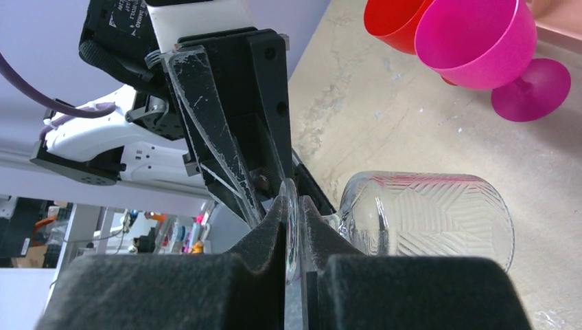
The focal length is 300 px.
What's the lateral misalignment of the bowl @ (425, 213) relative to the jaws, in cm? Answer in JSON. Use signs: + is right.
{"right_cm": 6.4}
